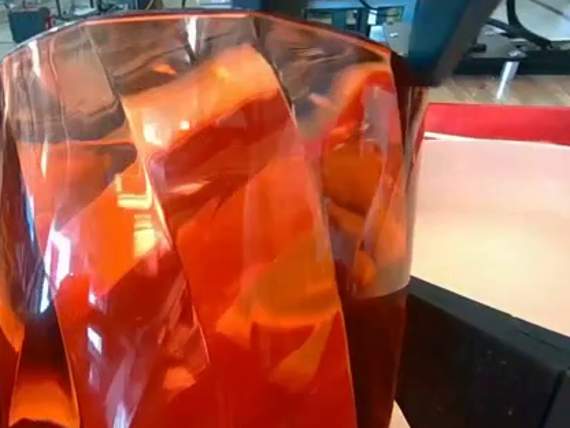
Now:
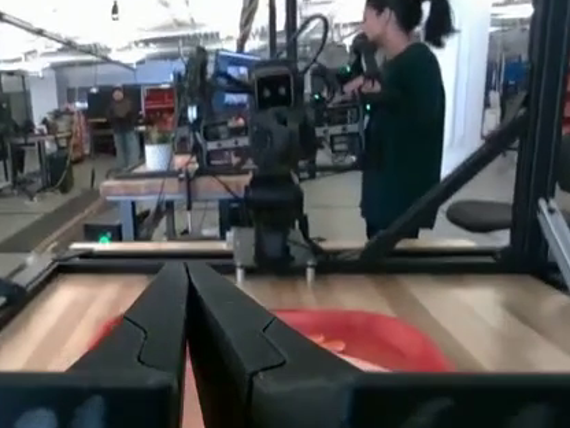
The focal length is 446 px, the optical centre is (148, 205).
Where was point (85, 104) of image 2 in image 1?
out of view
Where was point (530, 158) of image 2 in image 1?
out of view
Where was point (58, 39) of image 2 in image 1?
out of view
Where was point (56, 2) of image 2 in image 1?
out of view
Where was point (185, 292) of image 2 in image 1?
on the gripper
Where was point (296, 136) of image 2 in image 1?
moved
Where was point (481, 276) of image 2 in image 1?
out of view
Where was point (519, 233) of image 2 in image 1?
out of view
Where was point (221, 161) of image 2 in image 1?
moved
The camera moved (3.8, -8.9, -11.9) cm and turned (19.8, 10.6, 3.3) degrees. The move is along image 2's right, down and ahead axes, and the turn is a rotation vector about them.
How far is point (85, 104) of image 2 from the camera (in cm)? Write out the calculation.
In image 1: out of view, so can't triangulate
Depth by eye ≈ 525.7 cm
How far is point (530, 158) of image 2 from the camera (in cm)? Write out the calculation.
In image 1: out of view, so can't triangulate
Depth by eye ≈ 60.2 cm
